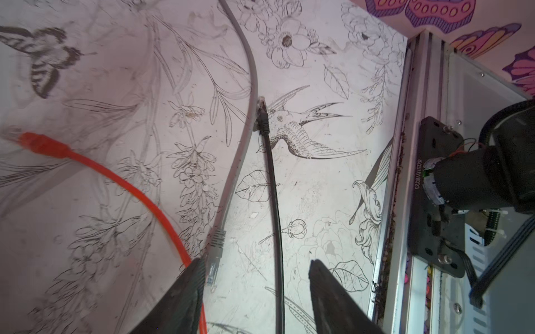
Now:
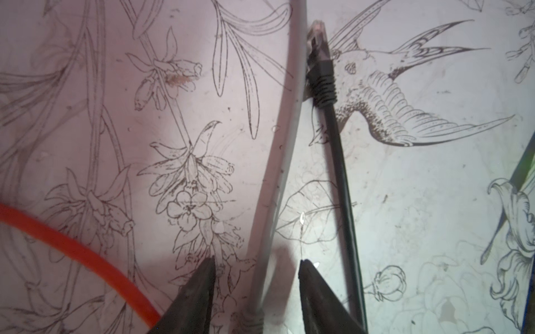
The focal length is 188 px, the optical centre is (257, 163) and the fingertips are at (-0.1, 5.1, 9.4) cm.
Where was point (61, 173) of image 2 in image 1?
[128, 152]
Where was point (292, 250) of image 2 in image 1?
[244, 204]
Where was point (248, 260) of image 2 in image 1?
[220, 206]
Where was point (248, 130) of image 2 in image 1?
[225, 142]
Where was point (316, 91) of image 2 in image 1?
[260, 126]
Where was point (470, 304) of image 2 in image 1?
[343, 246]
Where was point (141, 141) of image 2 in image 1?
[170, 141]
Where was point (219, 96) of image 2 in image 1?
[211, 124]
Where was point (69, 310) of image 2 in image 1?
[120, 221]
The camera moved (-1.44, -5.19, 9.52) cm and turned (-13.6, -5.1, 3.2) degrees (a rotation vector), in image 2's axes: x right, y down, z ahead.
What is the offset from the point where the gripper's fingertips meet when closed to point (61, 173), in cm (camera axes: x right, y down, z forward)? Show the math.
Same point in image 1: (128, 152)
Lens distortion: small
With the camera's turn undone = (128, 152) rotated by (13.6, 5.1, -3.2) degrees = (145, 114)
Shift in x = 145 - 61 = 84 px
Pixels from centre = 145 - 257 = -112 px
Depth = (focal length × move right - pixels from centre × move ahead) / shift = (188 × (-1.44) - (-112) × 9.52) / 84 = (-270.72 - (-1066.24)) / 84 = 795.52 / 84 = 9.5 cm
Right of the camera = (x - centre x) × depth / focal length = (61 - 257) × 9.5 / 188 = -9.9 cm
Down from the camera = (y - centre y) × depth / focal length = (173 - 163) × 9.5 / 188 = 0.5 cm
Offset = (right, down, depth) - fingertips = (-9.9, 0.5, 9.5) - (-0.1, 5.1, 9.4) = (-9.8, -4.6, 0.1) cm
Between the fingers? no
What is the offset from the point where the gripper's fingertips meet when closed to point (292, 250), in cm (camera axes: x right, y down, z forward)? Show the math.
Same point in image 1: (244, 204)
Lens distortion: small
With the camera's turn undone = (244, 204) rotated by (13.6, 5.1, -3.2) degrees = (262, 159)
Shift in y = 159 - 250 = -91 px
Pixels from centre = 159 - 163 = -4 px
Depth = (focal length × move down - pixels from centre × move ahead) / shift = (188 × (-5.19) - (-4) × 9.52) / (-91) = (-975.72 - (-38.08)) / (-91) = -937.64 / (-91) = 10.3 cm
Right of the camera ≈ 1.9 cm
Down from the camera ≈ 4.5 cm
Offset = (right, down, depth) - fingertips = (1.9, 4.5, 10.3) - (-0.1, 5.1, 9.4) = (2.0, -0.6, 0.9) cm
Between the fingers? maybe
